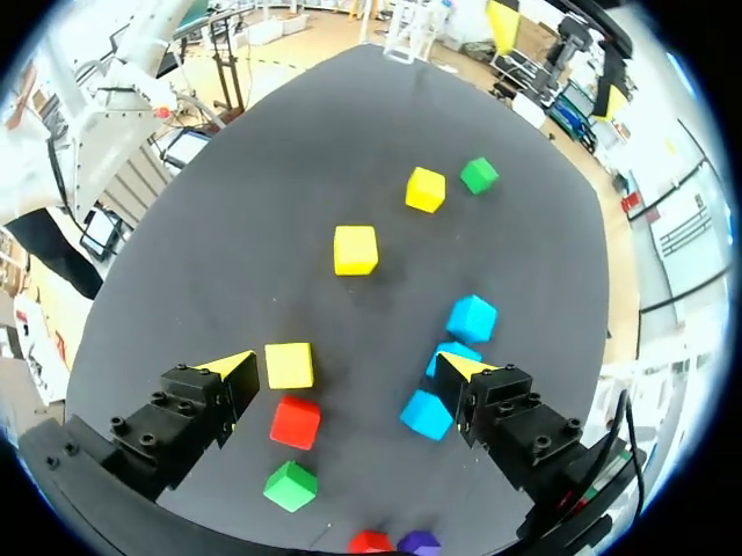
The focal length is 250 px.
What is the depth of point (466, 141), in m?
0.28
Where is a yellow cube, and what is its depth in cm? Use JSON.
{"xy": [356, 254], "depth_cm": 17.9}
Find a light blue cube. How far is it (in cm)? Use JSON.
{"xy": [472, 319], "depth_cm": 17.8}
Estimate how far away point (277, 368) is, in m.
0.15
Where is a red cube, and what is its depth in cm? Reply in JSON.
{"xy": [295, 428], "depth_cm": 13.7}
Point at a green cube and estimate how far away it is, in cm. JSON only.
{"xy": [478, 174], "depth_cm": 24.0}
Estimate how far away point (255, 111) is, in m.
0.26
